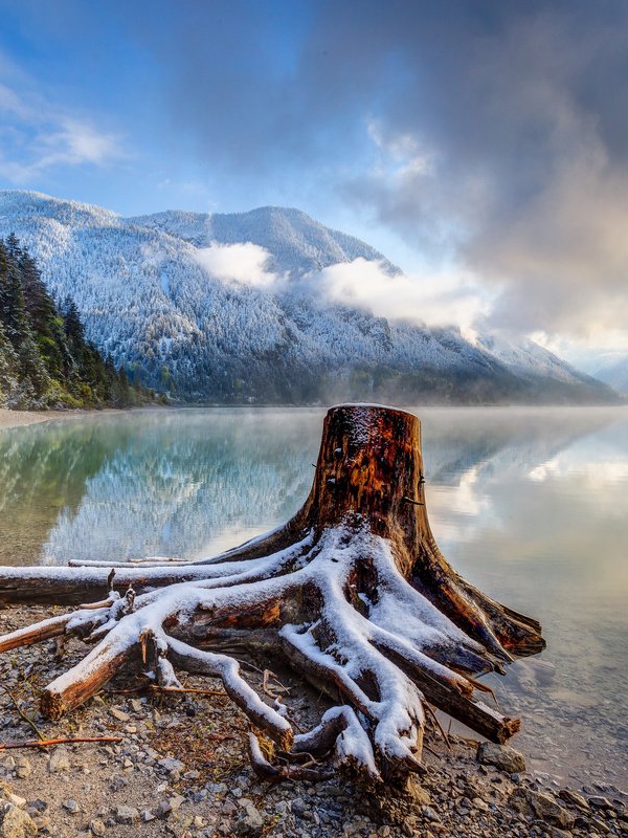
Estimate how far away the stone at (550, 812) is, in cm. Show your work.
Edge pixels: (527, 797), (574, 821)
Real size ≈ 34.2 cm
Size in pixels = √((574 − 527)² + (821 − 797)²) = 53 px
Focal length ≈ 520 px
Distance = focal length × real size ÷ size in pixels = 520 × 34.2 ÷ 53 = 335.5 cm
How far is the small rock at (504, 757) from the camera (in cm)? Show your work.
Edge pixels: (476, 753), (526, 763)
Real size ≈ 40.1 cm
Size in pixels = √((526 − 476)² + (763 − 753)²) = 51 px
Distance = focal length × real size ÷ size in pixels = 520 × 40.1 ÷ 51 = 408.9 cm
